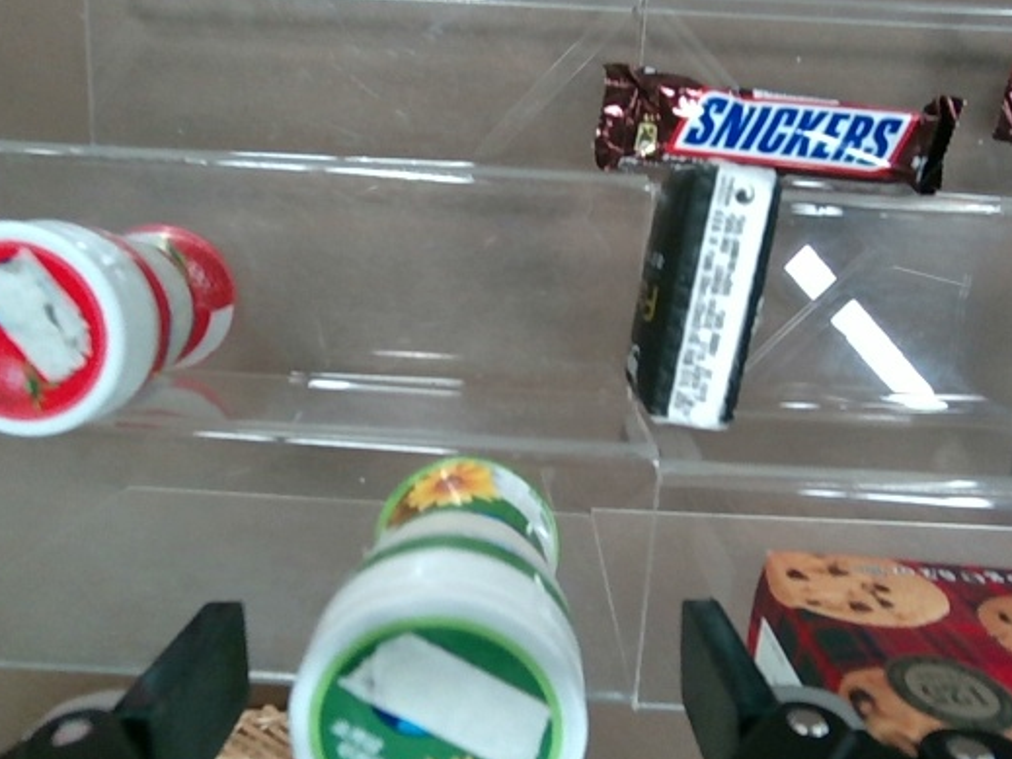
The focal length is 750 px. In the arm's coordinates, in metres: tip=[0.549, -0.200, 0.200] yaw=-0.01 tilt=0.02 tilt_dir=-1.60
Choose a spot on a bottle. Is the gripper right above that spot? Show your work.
Bottle: at (449, 683)
Spot straight below the gripper: (466, 610)
Gap right in the image ≈ -0.002 m
Gap up in the image ≈ -0.002 m
Image right, in the arm's axes = (cos(yaw), sin(yaw)) = (cos(-0.01), sin(-0.01)) = (1.000, -0.010)
Image up, in the arm's axes = (-sin(yaw), cos(yaw)) = (0.010, 1.000)
Move = gap right × image right + gap up × image up = -0.002 × (1.000, -0.010) + (-0.002) × (0.010, 1.000) = (-0.002, -0.002) m
New position = tip + move = (0.549, -0.200) + (-0.002, -0.002) = (0.547, -0.202) m
Distance to move = √((-0.002)² + (-0.002)²) = 0.003 m
Lined up (within 0.02 m)? 0.003 < 0.02, so yes
